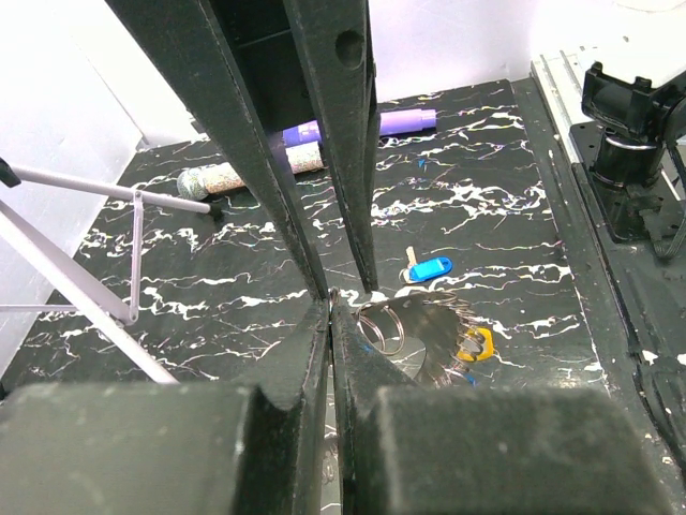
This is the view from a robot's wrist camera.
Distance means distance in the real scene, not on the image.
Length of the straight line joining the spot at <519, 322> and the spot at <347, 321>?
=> 33.6 cm.
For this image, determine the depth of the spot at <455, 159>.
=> 57.5 cm.
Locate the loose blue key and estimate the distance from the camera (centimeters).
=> <431, 269>, 46.8 cm
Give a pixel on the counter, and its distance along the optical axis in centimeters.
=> <504, 204>, 50.3 cm
